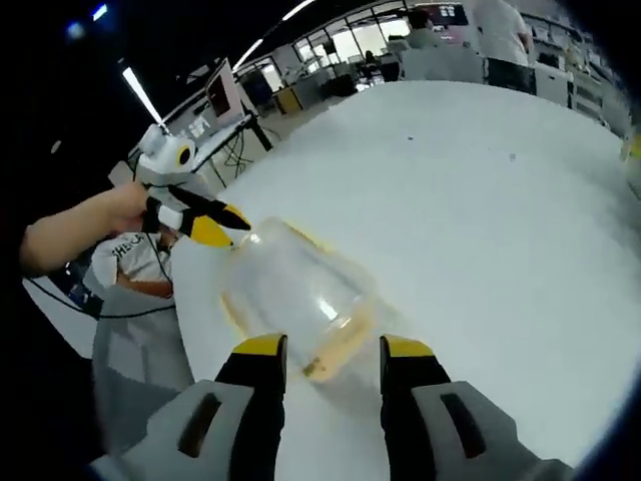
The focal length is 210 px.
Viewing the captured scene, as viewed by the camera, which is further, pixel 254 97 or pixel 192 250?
pixel 254 97

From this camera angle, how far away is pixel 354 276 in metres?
0.241

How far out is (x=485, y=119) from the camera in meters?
0.329

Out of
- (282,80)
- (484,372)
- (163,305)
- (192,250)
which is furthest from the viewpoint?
(282,80)

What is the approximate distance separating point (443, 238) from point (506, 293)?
0.098m

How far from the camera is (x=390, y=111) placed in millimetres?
514

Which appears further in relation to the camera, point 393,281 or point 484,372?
point 393,281

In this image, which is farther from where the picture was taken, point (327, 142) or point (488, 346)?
point (327, 142)

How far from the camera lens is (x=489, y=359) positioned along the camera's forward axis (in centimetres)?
12.5

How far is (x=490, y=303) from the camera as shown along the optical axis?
0.507ft

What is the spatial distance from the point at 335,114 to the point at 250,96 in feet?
18.277

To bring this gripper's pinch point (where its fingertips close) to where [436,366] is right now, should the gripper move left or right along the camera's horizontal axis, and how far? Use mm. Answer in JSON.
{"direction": "right", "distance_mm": 37}

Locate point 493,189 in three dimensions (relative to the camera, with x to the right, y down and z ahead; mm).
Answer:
(230, -76, 224)

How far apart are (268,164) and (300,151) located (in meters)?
0.111

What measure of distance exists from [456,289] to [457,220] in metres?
0.090

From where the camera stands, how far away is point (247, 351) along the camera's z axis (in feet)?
0.276

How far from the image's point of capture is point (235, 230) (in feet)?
1.375

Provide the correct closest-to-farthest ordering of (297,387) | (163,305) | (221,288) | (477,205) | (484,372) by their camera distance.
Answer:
(484,372)
(297,387)
(477,205)
(221,288)
(163,305)

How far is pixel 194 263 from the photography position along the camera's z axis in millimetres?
430

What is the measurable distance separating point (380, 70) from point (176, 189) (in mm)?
4604

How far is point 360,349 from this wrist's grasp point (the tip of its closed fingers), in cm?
7.7

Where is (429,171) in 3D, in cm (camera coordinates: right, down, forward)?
(15.9, -11.4, 29.5)

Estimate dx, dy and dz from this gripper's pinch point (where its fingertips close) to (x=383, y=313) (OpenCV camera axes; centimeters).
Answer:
(4.3, 1.4, 7.3)

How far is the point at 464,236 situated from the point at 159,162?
37.4 cm

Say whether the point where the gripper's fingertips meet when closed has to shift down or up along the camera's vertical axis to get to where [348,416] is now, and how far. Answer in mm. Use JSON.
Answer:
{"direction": "down", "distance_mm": 102}

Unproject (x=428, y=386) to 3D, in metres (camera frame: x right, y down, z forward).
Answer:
(0.038, 0.054, 0.061)

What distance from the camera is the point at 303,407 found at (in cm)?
16.6
